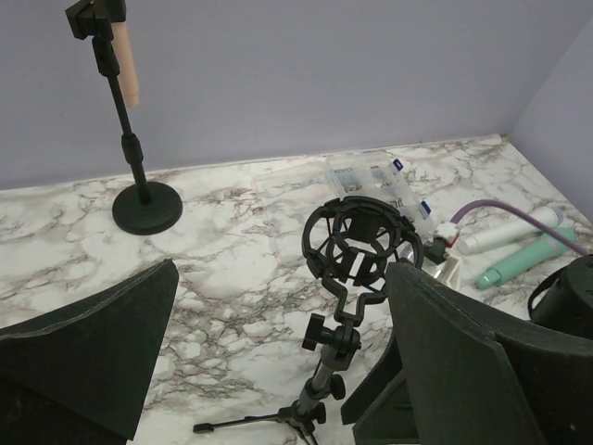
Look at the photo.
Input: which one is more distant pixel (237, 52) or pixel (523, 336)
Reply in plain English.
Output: I think pixel (237, 52).
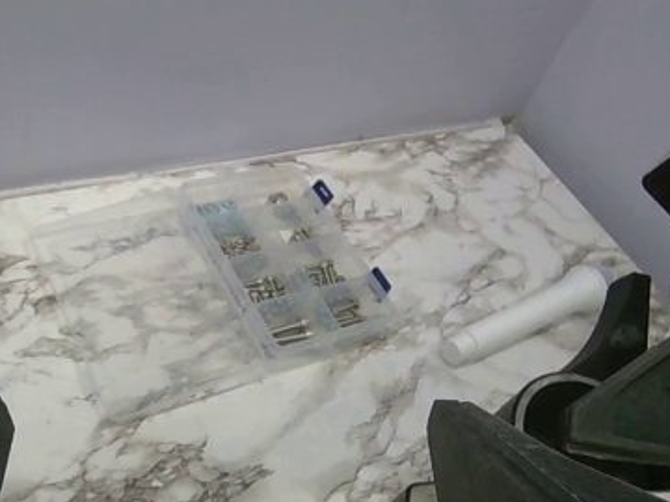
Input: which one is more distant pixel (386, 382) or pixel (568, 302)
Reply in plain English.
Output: I think pixel (568, 302).
